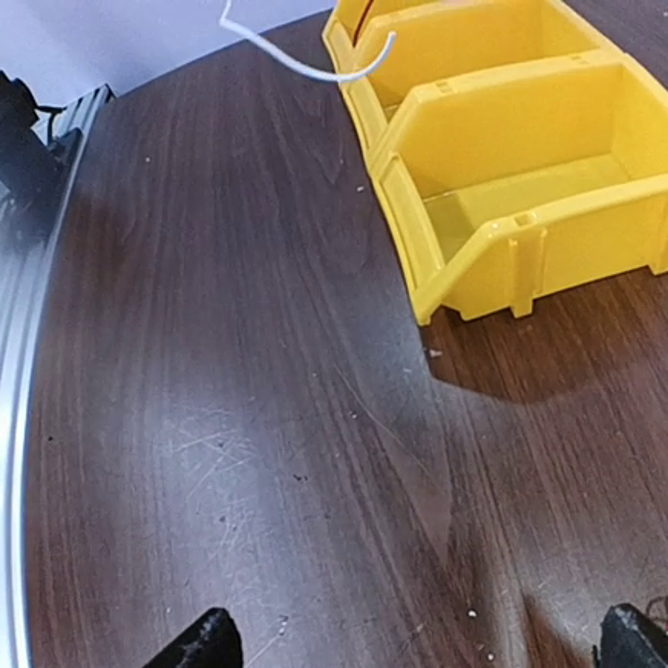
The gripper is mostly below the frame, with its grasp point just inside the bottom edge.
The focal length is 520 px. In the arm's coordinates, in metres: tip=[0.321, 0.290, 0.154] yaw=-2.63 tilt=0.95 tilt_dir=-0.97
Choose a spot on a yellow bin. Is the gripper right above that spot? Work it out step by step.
Yellow bin: at (538, 176)
Spot straight below the gripper: (461, 642)
Gap right in the picture ≈ 0.070 m
Gap up in the picture ≈ 0.276 m
Picture right, in the arm's axes = (cos(yaw), sin(yaw)) = (cos(-2.63), sin(-2.63)) = (-0.872, -0.490)
Picture up, in the arm's axes = (-sin(yaw), cos(yaw)) = (0.490, -0.872)
Move = gap right × picture right + gap up × picture up = 0.070 × (-0.872, -0.490) + 0.276 × (0.490, -0.872) = (0.074, -0.275) m
Goal = tip + move = (0.321, 0.290) + (0.074, -0.275) = (0.395, 0.015) m
Length of the move = √(0.074² + (-0.275)²) = 0.285 m
Lined up (within 0.02 m)? 0.285 ≥ 0.02, so no
